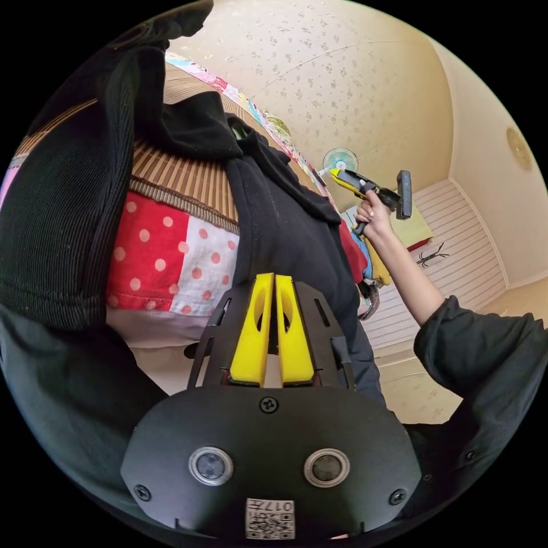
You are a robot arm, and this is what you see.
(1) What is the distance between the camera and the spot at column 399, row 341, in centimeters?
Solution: Somewhere near 257.3 cm.
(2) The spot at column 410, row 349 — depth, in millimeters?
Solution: Roughly 2191 mm from the viewpoint.
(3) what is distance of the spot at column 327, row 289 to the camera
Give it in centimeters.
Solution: Somewhere near 42.3 cm.
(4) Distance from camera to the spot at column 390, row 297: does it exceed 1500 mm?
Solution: Yes
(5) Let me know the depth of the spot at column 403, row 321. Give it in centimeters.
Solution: The spot at column 403, row 321 sits about 256.4 cm away.
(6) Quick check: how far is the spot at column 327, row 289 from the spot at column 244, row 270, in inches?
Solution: About 11.3 in.
